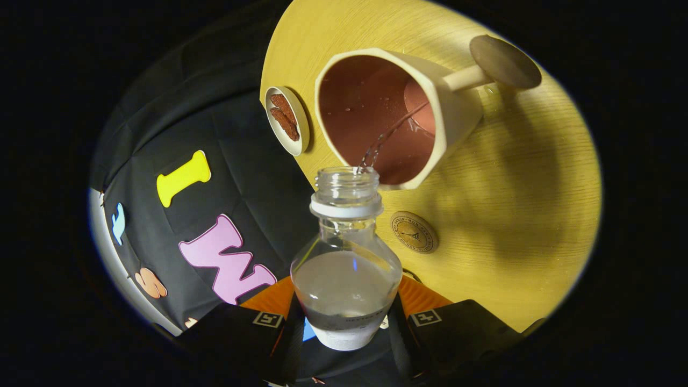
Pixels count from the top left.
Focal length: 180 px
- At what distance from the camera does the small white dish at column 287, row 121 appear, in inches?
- 14.5 in
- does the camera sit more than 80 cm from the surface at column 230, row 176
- No
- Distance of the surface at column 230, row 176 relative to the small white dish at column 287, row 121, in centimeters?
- 38.7 cm
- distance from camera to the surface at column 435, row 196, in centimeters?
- 22.5 cm
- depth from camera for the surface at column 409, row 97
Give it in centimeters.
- 14.4 cm
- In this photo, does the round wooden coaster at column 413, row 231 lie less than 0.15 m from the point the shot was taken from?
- No
